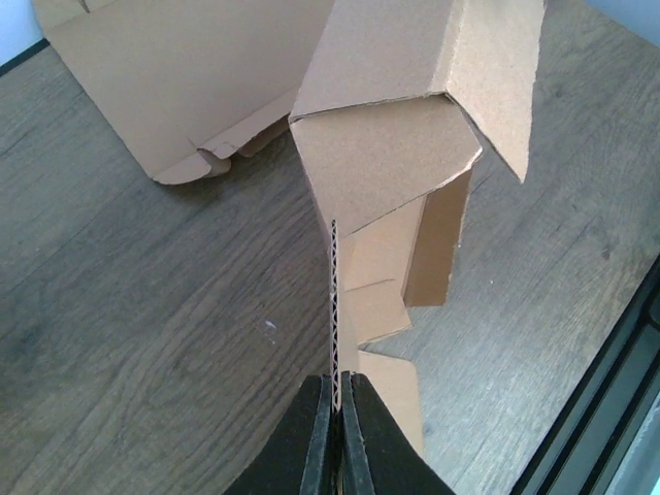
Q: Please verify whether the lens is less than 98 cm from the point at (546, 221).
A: yep
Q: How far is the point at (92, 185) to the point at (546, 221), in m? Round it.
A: 0.50
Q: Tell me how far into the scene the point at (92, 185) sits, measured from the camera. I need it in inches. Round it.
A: 17
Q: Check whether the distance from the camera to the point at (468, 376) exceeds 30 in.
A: nope
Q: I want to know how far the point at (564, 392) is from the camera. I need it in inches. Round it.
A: 15
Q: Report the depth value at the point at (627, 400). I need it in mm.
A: 384
